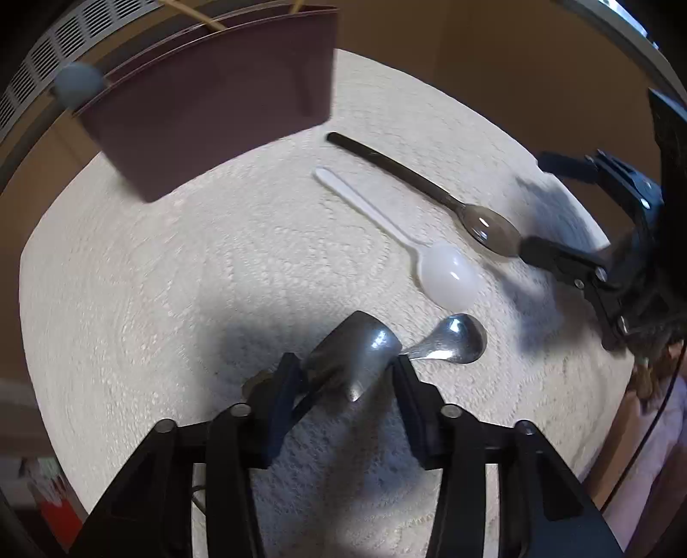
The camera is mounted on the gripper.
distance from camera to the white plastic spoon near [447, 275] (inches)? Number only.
5.5
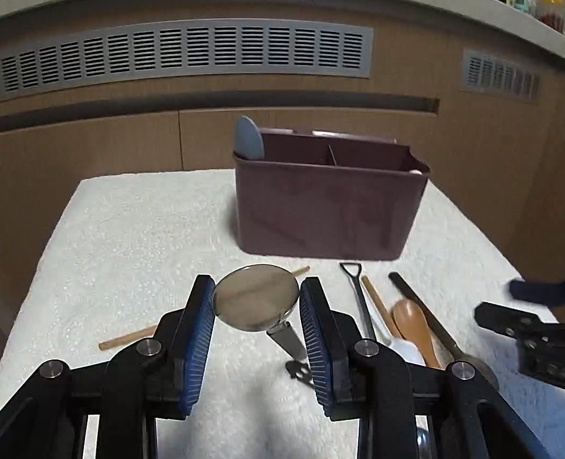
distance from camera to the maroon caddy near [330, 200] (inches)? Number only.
11.6
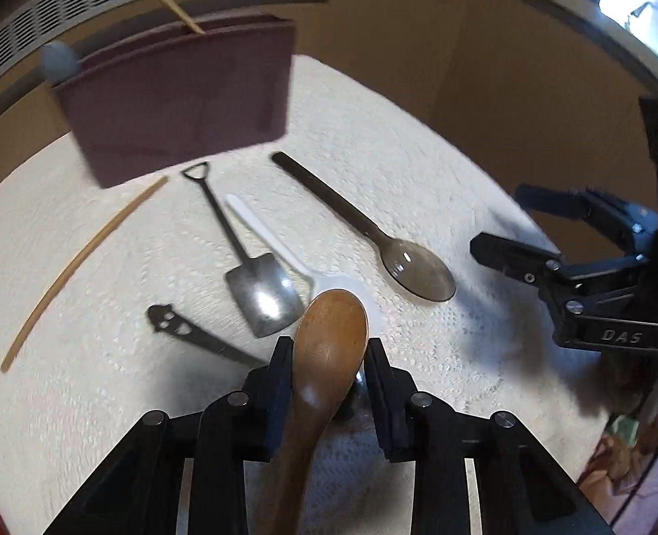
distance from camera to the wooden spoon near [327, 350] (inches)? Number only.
4.4
